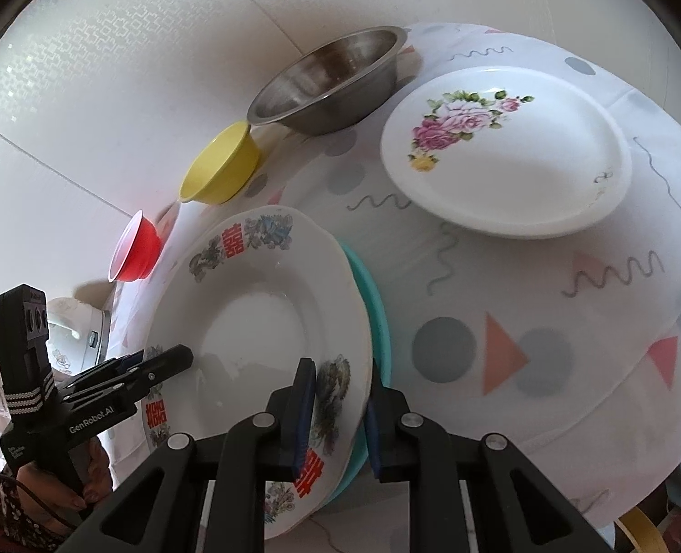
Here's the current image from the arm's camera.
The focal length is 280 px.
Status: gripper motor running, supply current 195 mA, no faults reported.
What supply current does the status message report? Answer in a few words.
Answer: 195 mA
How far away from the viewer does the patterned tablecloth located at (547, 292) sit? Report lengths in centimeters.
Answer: 9.8
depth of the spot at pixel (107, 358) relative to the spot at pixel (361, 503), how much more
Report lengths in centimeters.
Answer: 22.7
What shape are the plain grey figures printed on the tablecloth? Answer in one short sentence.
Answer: The grey figures are circles.
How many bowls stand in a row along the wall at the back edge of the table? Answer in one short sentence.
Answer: There are three bowls along the wall.
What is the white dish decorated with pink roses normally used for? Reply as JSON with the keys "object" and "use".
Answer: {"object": "plate", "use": "serving or holding food"}
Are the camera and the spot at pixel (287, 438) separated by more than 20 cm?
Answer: no
